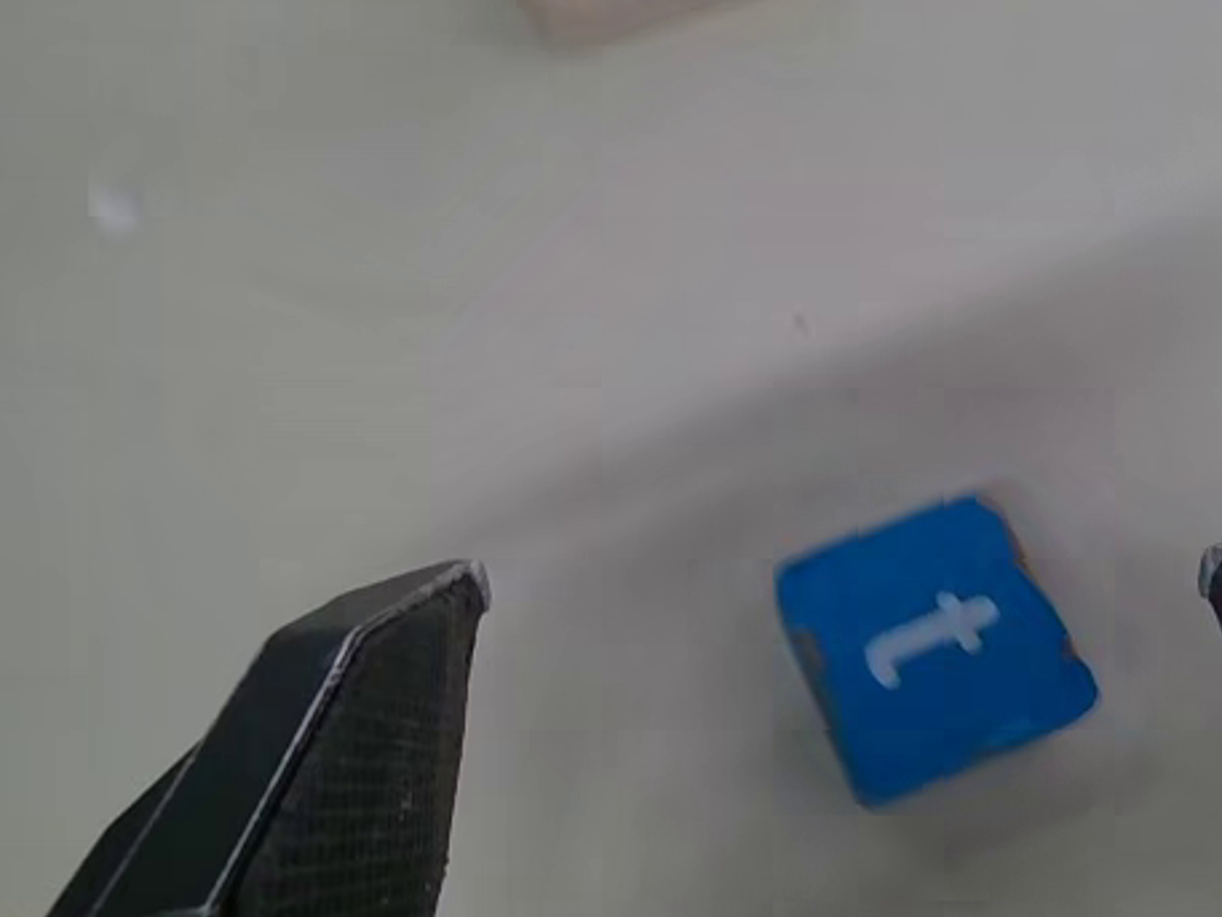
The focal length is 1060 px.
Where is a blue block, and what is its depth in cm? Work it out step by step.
Position in the image: (937, 656)
Endpoints: (884, 527), (982, 756)
Size in pixels = sqrt((982 - 884)^2 + (756 - 527)^2) = 249 px
Physical size: about 2.8 cm
Depth = focal length * physical size / size in pixels = 1060 * 2.8 / 249 = 11.9 cm
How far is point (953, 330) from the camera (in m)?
0.144
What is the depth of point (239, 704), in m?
0.068
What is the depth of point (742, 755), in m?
0.119
